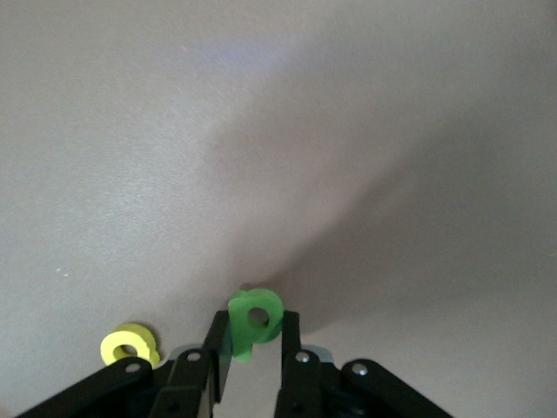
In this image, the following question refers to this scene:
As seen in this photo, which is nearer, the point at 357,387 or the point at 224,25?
the point at 357,387

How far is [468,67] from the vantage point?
14.5cm

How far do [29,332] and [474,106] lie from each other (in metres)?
0.24

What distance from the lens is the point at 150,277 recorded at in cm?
16.5

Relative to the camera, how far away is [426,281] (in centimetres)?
16.4

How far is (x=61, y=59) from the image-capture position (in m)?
0.15

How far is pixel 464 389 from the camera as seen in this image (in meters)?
0.17

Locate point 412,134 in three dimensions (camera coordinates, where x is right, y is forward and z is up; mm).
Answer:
(59, 151, 34)

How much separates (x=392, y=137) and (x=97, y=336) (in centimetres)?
17.5

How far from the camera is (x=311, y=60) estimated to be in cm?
14.5

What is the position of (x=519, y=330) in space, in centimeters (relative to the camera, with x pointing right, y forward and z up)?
(12.1, 16.9, -6.1)

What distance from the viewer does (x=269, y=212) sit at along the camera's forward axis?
15.8 centimetres

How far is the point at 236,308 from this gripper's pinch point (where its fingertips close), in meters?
0.02

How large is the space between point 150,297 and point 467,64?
0.596 ft

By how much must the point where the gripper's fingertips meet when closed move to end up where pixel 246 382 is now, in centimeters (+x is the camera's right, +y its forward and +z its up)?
(-0.7, 1.1, -3.0)

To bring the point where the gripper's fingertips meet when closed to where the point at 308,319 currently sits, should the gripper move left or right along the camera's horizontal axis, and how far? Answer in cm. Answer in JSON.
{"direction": "right", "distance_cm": 2.5}

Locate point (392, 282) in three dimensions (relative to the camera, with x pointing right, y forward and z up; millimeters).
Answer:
(54, 164, -35)

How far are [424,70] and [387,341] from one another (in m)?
0.13

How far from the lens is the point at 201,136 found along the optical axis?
15.2 cm

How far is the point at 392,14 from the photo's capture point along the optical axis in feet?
0.47

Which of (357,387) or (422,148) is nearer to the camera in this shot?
(357,387)

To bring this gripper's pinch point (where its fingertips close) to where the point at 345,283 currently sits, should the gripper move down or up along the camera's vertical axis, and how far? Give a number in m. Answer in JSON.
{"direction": "up", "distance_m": 0.024}

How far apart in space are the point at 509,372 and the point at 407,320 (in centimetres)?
6.3

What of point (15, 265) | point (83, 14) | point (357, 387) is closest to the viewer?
point (357, 387)

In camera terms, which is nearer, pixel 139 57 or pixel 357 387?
pixel 357 387

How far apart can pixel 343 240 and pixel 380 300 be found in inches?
1.44

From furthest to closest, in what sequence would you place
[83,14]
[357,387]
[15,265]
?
[15,265] > [83,14] > [357,387]
